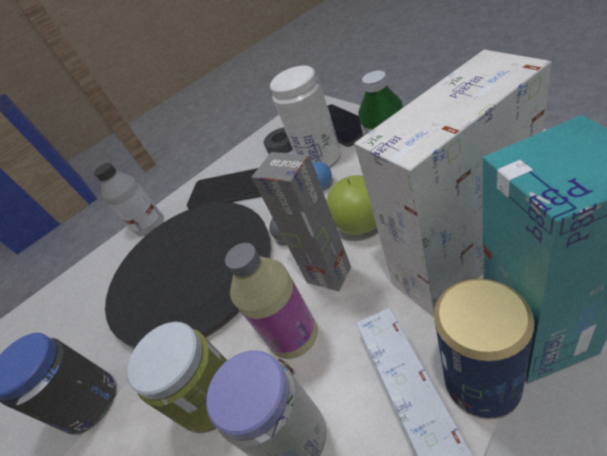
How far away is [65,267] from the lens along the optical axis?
2219 millimetres

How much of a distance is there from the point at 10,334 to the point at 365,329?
583 mm

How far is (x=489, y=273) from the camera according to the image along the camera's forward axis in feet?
1.10

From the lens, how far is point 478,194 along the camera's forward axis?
355 mm

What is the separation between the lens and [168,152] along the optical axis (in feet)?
9.12

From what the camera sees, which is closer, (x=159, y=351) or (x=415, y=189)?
(x=415, y=189)

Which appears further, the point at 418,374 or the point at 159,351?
the point at 159,351

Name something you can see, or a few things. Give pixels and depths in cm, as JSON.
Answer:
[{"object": "box", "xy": [303, 217], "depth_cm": 40.0}, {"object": "jar", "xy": [264, 408], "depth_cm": 29.5}, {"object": "bottle", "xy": [128, 200], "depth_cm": 64.8}]

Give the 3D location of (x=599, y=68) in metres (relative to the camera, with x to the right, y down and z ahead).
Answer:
(1.444, -0.780, 1.945)

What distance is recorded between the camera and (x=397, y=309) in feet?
1.47

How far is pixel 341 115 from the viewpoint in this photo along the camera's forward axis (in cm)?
74.7

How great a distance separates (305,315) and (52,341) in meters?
0.28

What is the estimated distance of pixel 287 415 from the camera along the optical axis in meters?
0.31

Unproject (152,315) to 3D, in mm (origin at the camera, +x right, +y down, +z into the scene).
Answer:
(-210, 120, 552)

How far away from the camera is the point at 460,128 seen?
0.30 m

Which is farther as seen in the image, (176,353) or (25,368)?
(25,368)

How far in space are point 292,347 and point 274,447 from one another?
12.7 cm

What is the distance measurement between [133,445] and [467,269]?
0.41 meters
